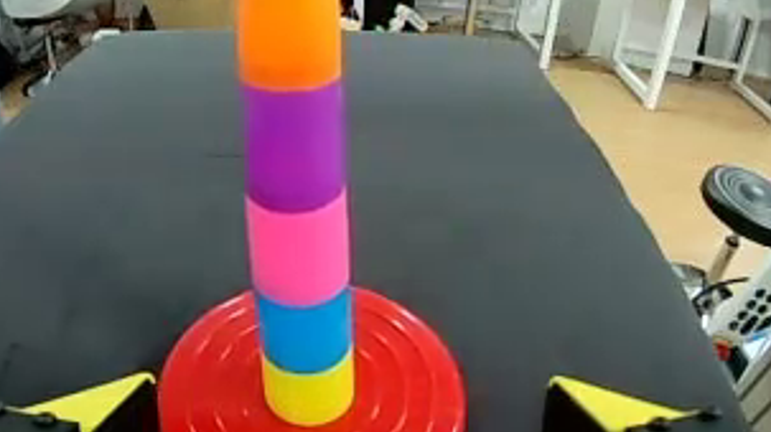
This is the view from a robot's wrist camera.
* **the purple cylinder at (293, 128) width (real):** 3.3 centimeters
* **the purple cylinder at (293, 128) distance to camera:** 16.8 centimeters
